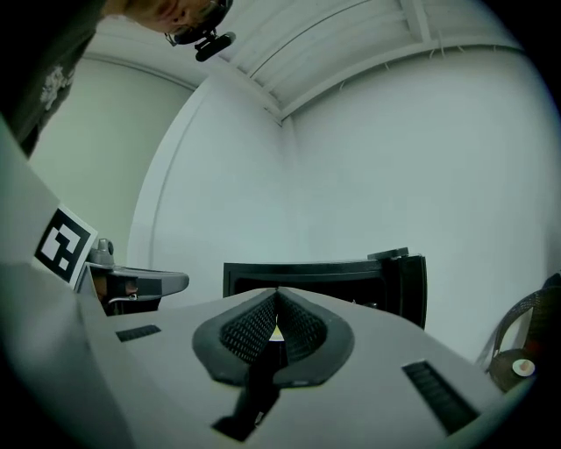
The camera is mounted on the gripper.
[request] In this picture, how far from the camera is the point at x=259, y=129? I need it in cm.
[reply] 109.3cm
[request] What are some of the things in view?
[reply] gripper fingers, a printed square marker, a black boxy object, walls, part of a person
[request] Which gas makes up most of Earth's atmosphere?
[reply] nitrogen
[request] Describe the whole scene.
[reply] A wide-angle camera looks out past a gripper with dark, textured fingers in a room with pale walls and a white ceiling. A black, boxy object stands beyond the gripper, with other items off to the left and right. Part of a person can be seen at the upper left.
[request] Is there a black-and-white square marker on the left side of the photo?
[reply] Yes, a black-and-white square marker is on the left.
